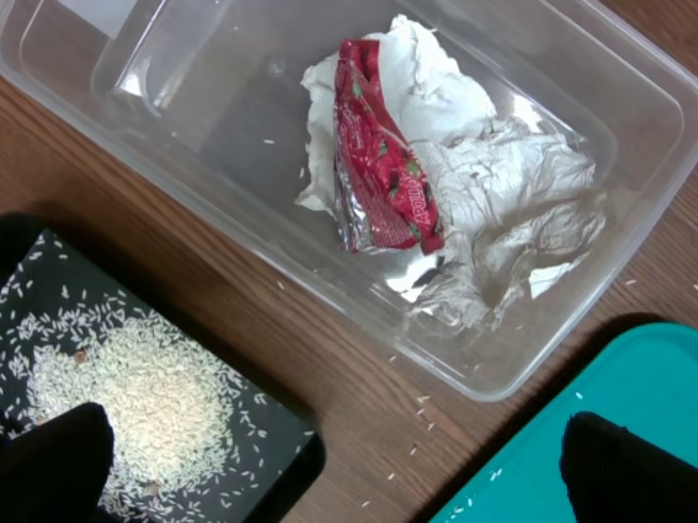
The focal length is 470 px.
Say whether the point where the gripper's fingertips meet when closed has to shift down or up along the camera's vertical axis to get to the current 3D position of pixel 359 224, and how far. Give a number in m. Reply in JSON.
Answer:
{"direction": "up", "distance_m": 0.056}

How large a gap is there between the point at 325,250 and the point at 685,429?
0.291 meters

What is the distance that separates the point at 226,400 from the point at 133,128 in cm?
20.3

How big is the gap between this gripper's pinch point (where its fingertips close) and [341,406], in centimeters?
26.4

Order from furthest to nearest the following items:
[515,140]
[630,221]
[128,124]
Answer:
[128,124], [515,140], [630,221]

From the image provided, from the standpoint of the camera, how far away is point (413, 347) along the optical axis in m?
0.263

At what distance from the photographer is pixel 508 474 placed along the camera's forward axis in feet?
1.147

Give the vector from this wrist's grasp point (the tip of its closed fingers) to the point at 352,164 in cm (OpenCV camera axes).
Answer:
(0.5, -8.9, 17.4)

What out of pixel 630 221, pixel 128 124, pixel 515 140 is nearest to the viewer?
pixel 630 221

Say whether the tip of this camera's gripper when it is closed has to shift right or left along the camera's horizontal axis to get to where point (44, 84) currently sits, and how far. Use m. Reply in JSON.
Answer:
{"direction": "left", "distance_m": 0.154}

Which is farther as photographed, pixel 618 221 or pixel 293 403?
pixel 293 403

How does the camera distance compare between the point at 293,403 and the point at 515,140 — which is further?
the point at 293,403

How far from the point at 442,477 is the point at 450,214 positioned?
7.78 inches

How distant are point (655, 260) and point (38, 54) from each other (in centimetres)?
40.5

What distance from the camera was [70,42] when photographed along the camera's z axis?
26.9 cm

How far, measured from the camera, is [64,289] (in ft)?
1.098

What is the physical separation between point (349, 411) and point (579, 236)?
7.85 inches

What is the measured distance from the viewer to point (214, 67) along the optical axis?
1.048 feet

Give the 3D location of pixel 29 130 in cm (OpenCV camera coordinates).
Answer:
(-22.8, -9.4, 33.0)

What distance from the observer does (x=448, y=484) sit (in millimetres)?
354

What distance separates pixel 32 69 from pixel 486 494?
0.400m

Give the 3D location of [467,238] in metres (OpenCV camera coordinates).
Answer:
(0.077, -0.015, 0.309)

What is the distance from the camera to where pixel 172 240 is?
337mm

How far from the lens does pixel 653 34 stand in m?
0.316

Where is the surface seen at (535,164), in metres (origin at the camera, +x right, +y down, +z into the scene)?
(0.116, -0.060, 0.297)

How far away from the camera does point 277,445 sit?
0.348 m

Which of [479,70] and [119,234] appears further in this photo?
[119,234]
